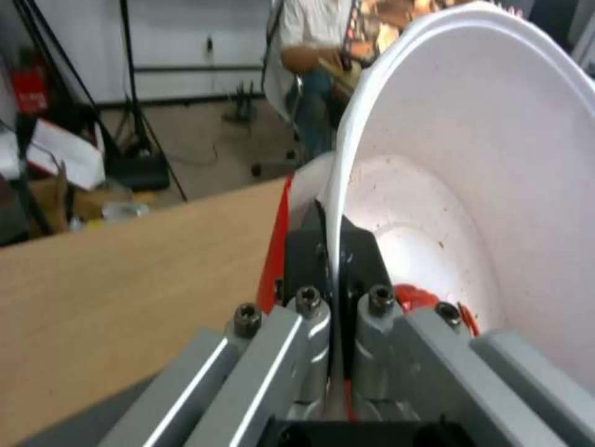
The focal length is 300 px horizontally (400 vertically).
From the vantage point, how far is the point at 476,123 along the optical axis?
0.663ft

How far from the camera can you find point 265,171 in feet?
7.693

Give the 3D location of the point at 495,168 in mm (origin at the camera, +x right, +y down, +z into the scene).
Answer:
(140, -31, 212)

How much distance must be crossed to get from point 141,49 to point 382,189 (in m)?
2.808

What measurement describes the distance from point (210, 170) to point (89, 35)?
120.3cm

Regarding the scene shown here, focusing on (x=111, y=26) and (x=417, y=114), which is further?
(x=111, y=26)

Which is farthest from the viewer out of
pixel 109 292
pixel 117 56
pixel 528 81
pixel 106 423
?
pixel 117 56

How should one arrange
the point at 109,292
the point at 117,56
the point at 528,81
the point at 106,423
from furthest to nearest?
1. the point at 117,56
2. the point at 109,292
3. the point at 106,423
4. the point at 528,81

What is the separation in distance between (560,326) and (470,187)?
8.7 centimetres

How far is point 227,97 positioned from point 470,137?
3.075m

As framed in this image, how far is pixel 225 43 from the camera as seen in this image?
280.2 cm

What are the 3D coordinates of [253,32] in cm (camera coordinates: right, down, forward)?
(-42.3, -139.4, 289.1)

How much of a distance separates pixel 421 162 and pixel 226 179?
6.835ft

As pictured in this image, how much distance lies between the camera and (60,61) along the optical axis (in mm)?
2193

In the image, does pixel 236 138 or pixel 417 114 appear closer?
pixel 417 114

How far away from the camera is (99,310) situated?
17.08 inches

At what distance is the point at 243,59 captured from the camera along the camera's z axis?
296.9cm

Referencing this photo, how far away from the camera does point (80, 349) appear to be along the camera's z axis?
39.5cm

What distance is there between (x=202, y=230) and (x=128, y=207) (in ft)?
3.919

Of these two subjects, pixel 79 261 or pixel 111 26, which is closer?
pixel 79 261

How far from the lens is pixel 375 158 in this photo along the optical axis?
0.685ft

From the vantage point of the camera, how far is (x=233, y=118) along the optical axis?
9.279 feet

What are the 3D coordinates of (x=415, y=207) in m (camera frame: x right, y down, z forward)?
(0.086, -0.011, 0.219)
